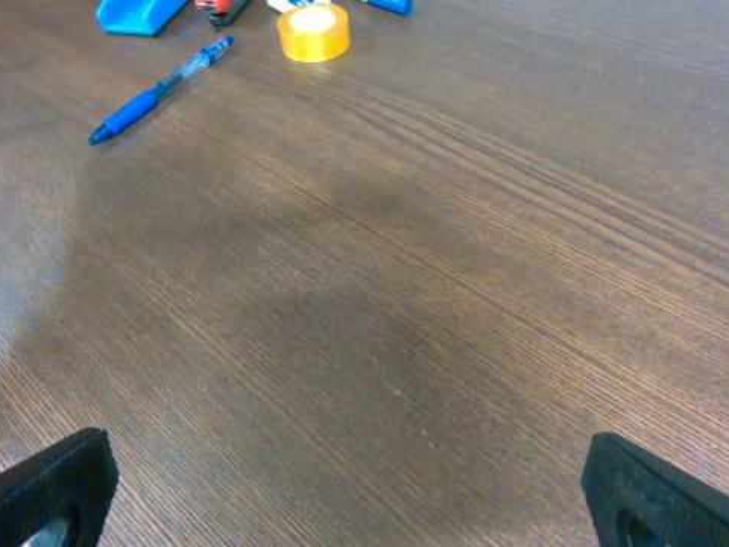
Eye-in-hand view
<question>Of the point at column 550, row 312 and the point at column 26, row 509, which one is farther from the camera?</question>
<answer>the point at column 550, row 312</answer>
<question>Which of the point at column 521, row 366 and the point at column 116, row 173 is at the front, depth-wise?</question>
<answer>the point at column 521, row 366</answer>
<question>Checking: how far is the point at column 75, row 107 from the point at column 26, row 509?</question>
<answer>0.374 meters</answer>
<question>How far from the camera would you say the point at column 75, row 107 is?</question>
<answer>0.362 meters</answer>
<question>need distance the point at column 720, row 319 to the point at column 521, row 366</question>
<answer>0.094 meters</answer>
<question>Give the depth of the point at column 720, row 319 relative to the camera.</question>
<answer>0.225 meters</answer>
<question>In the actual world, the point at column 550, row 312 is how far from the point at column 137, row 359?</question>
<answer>0.197 meters</answer>
